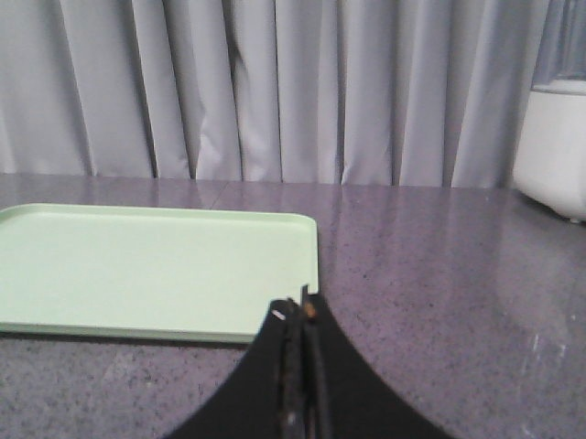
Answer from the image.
Distance from the jaw tips to the light-green tray at pixel x=147, y=269 along the approach axis? Around 27.3 centimetres forward.
Work out how far left or right the light-green tray at pixel x=147, y=269 is from the claw. About 13.7 centimetres left.
